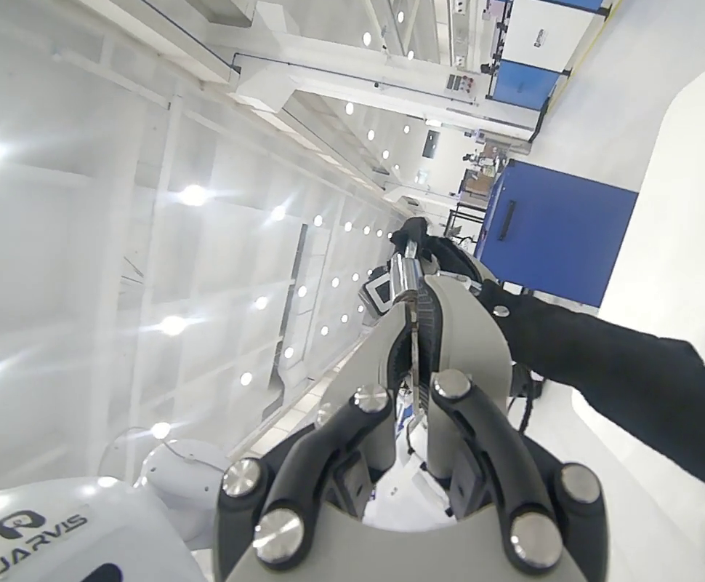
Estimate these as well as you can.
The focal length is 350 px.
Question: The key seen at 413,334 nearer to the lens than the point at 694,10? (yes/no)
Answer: yes

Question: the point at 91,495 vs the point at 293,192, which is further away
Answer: the point at 293,192

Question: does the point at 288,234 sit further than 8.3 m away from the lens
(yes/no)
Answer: no

